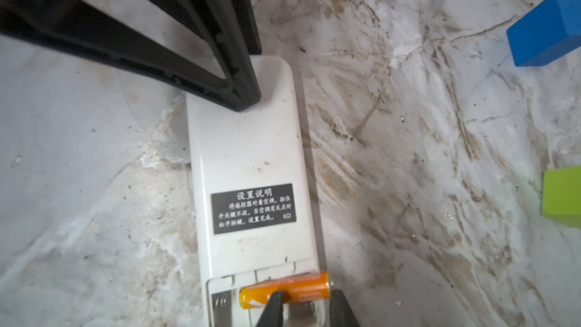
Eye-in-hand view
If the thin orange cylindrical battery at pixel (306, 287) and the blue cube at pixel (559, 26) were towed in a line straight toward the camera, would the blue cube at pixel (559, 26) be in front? No.
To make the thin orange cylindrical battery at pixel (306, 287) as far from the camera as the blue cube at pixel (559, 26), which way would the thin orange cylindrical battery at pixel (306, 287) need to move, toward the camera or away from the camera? Away from the camera.
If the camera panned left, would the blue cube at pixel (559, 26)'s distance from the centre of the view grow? Yes.
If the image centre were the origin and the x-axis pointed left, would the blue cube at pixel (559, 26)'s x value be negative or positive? Negative.
